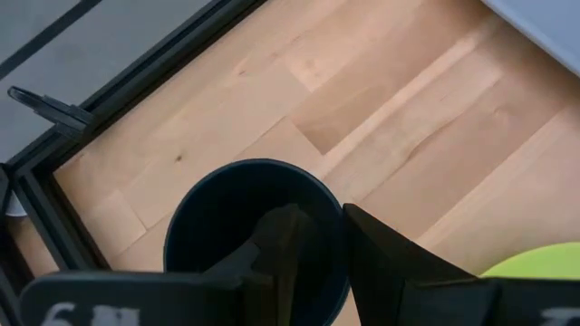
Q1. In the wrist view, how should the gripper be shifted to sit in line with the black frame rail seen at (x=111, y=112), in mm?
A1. left 166 mm, up 13 mm

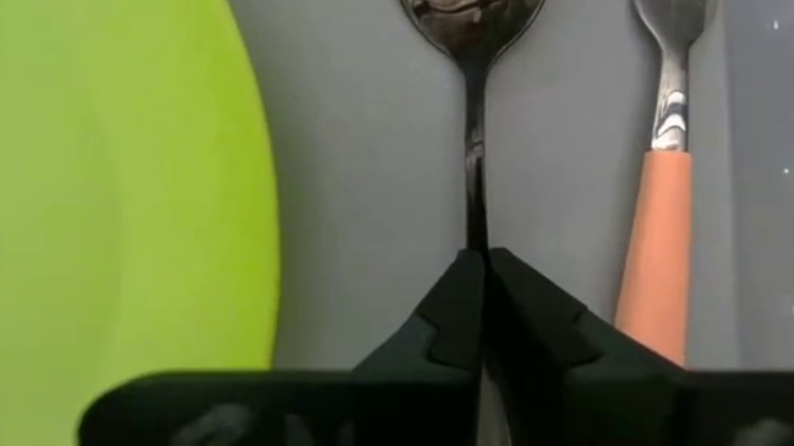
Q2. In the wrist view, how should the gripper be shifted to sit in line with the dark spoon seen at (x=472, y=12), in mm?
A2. left 4 mm, up 55 mm

